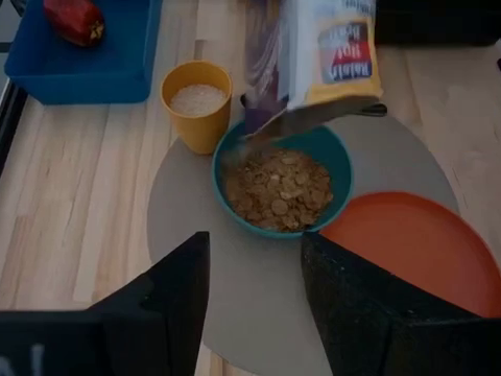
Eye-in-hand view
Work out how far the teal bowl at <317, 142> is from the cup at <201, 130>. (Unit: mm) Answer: 135
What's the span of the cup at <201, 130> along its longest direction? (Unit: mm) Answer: 110
